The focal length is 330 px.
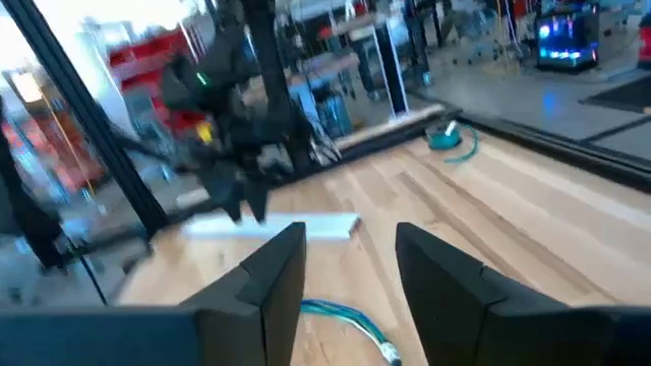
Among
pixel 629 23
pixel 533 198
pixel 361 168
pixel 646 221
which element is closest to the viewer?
pixel 646 221

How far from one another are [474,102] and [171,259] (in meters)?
2.903

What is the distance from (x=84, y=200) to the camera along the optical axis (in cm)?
359.2

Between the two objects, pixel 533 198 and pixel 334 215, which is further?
pixel 334 215

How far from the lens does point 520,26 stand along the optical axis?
10.812ft

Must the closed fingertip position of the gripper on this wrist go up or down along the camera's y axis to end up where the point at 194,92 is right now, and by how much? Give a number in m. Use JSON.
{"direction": "up", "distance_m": 0.138}

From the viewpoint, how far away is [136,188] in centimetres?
68.2

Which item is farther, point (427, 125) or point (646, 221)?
point (427, 125)

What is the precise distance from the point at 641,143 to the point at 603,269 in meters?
1.900

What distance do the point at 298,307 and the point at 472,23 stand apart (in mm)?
4440

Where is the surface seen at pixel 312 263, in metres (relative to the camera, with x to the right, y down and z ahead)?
(-0.015, 0.109, 0.448)

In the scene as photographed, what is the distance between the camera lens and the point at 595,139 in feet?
5.841

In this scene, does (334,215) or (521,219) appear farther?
(334,215)

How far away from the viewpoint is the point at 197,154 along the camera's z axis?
0.416 m

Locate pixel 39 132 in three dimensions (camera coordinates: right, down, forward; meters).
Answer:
(-2.869, -0.516, 3.285)

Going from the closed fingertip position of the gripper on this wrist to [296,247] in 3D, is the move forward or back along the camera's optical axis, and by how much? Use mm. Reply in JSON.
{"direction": "back", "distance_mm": 26}

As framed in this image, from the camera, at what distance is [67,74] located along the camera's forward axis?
58.3cm

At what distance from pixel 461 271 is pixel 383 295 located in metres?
0.305

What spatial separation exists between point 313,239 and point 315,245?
18 mm

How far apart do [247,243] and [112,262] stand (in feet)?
1.105

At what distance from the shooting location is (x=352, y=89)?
367.6 centimetres

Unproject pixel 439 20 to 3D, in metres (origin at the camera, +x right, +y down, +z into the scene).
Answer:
(1.391, -1.952, 3.916)

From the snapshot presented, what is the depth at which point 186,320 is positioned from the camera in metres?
0.035

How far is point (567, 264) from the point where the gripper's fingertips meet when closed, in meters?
0.302

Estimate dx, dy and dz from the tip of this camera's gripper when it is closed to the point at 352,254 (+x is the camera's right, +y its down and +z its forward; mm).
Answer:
(27, 75, 328)

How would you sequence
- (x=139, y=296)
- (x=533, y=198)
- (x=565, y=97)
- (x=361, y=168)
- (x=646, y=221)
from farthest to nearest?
(x=565, y=97) → (x=361, y=168) → (x=139, y=296) → (x=533, y=198) → (x=646, y=221)

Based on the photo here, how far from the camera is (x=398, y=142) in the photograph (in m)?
0.738
